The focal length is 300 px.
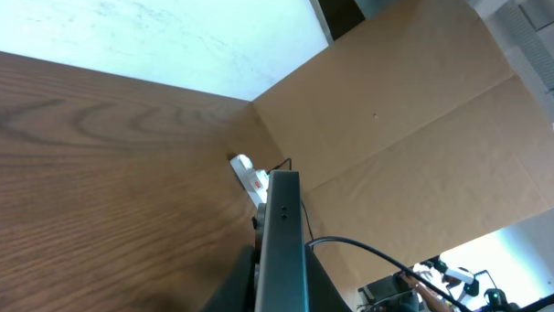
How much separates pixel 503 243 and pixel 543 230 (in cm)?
34.5

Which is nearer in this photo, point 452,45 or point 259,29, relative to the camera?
point 259,29

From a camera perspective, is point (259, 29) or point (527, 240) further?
point (527, 240)

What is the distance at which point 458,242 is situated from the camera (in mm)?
953

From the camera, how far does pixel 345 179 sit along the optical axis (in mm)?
1076

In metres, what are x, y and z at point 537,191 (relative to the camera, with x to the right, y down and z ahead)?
(0.775, 0.106, 0.870)

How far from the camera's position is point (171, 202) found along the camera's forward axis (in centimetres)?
47.8

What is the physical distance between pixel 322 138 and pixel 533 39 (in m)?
2.57

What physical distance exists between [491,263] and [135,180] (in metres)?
3.51

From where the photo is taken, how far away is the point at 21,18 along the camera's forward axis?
1.120 ft

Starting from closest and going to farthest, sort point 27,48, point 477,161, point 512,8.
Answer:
point 27,48 < point 477,161 < point 512,8

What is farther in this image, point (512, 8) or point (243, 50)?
point (512, 8)

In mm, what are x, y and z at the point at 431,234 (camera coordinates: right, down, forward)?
(517, 262, 981)

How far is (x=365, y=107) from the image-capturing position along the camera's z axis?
1015 mm

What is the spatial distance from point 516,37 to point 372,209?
261.1cm

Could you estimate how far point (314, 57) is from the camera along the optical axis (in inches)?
41.67

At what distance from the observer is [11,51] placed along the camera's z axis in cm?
37.2

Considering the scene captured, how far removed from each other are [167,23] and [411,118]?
2.607ft

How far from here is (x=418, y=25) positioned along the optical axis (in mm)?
925

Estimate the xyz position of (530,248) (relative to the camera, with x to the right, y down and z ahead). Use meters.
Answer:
(2.385, 0.868, 2.747)

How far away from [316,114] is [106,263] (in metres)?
0.86

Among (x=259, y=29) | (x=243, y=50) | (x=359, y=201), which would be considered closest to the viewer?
(x=259, y=29)

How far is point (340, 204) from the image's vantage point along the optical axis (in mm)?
1093
